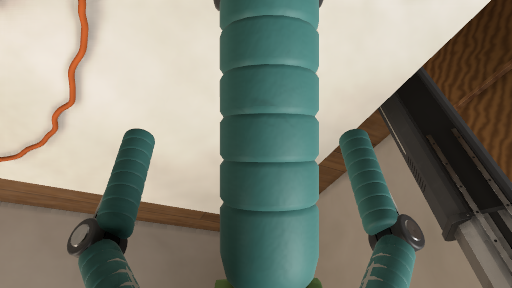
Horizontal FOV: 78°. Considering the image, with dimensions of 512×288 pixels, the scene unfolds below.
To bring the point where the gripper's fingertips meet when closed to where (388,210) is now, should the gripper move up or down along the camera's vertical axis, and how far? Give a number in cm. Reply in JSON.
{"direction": "down", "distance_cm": 4.8}

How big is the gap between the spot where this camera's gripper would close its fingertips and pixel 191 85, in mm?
369

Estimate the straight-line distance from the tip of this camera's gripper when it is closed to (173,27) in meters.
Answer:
0.323

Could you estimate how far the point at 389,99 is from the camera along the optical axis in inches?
34.54

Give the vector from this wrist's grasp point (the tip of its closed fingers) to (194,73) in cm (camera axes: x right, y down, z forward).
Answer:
(-8.7, -8.0, 33.5)

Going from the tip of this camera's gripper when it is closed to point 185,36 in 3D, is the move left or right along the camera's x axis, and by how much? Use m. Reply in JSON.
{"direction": "left", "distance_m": 0.090}

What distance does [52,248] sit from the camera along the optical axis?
184.0cm

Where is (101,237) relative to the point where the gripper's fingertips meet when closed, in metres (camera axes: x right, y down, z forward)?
(-0.052, 0.056, -0.017)

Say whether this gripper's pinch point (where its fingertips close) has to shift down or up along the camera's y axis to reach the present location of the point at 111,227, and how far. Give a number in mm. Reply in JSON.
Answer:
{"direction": "down", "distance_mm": 53}

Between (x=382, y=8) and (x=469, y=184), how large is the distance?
459 mm

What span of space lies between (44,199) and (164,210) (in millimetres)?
698

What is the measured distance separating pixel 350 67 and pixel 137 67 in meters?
0.313

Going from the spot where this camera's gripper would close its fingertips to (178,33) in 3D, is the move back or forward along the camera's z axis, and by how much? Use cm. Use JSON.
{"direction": "forward", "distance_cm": 28.6}

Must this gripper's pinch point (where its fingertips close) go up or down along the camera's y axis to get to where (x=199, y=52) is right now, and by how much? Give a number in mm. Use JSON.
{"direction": "up", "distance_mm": 103}

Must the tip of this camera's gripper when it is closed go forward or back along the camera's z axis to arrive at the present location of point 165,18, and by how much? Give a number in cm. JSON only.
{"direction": "forward", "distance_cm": 26.9}

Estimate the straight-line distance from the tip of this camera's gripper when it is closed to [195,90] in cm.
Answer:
37.4

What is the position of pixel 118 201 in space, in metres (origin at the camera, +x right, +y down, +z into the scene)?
(-0.051, 0.021, 0.119)

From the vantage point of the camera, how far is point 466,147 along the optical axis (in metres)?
0.717

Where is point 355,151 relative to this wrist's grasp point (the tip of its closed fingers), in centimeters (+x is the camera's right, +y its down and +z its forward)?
(4.6, 2.6, 1.1)

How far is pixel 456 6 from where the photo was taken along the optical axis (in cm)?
43.0
